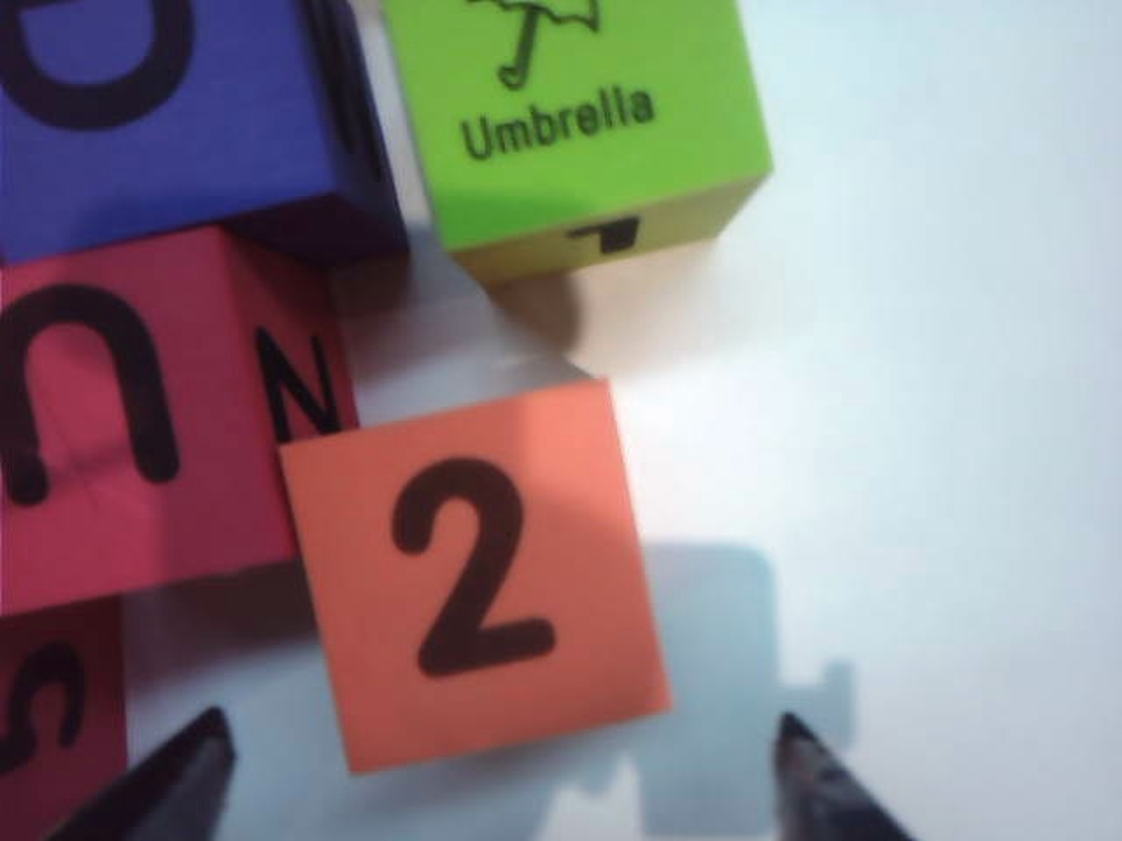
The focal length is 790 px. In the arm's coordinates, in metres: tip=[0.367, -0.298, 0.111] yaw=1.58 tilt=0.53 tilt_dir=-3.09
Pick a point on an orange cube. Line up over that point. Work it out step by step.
Orange cube: at (475, 575)
Going straight down, the gripper lands at: (516, 683)
Error right in the image ≈ -0.007 m
Error up in the image ≈ 0.016 m
Image right, in the arm's axes = (cos(yaw), sin(yaw)) = (cos(1.58), sin(1.58)) = (-0.009, 1.000)
Image up, in the arm's axes = (-sin(yaw), cos(yaw)) = (-1.000, -0.009)
Move = error right × image right + error up × image up = -0.007 × (-0.009, 1.000) + 0.016 × (-1.000, -0.009) = (-0.016, -0.007) m
Target = tip + move = (0.367, -0.298) + (-0.016, -0.007) = (0.351, -0.305) m
Length of the move = √((-0.016)² + (-0.007)²) = 0.017 m
Lined up before moving (within 0.02 m)? 0.017 < 0.02, so yes
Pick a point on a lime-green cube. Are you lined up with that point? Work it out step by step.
Lime-green cube: at (579, 132)
Going straight down, the gripper lands at: (516, 683)
Error right in the image ≈ 0.007 m
Error up in the image ≈ 0.081 m
Image right, in the arm's axes = (cos(yaw), sin(yaw)) = (cos(1.58), sin(1.58)) = (-0.009, 1.000)
Image up, in the arm's axes = (-sin(yaw), cos(yaw)) = (-1.000, -0.009)
Move = error right × image right + error up × image up = 0.007 × (-0.009, 1.000) + 0.081 × (-1.000, -0.009) = (-0.081, 0.006) m
Target = tip + move = (0.367, -0.298) + (-0.081, 0.006) = (0.286, -0.292) m
Length of the move = √((-0.081)² + 0.006²) = 0.081 m
Lined up (within 0.02 m)? 0.081 ≥ 0.02, so no
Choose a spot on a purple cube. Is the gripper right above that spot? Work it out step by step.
Purple cube: at (167, 114)
Going straight down, the gripper lands at: (516, 683)
Error right in the image ≈ -0.052 m
Error up in the image ≈ 0.081 m
Image right, in the arm's axes = (cos(yaw), sin(yaw)) = (cos(1.58), sin(1.58)) = (-0.009, 1.000)
Image up, in the arm's axes = (-sin(yaw), cos(yaw)) = (-1.000, -0.009)
Move = error right × image right + error up × image up = -0.052 × (-0.009, 1.000) + 0.081 × (-1.000, -0.009) = (-0.081, -0.053) m
Target = tip + move = (0.367, -0.298) + (-0.081, -0.053) = (0.286, -0.351) m
Length of the move = √((-0.081)² + (-0.053)²) = 0.097 m
Lined up (within 0.02 m)? 0.097 ≥ 0.02, so no
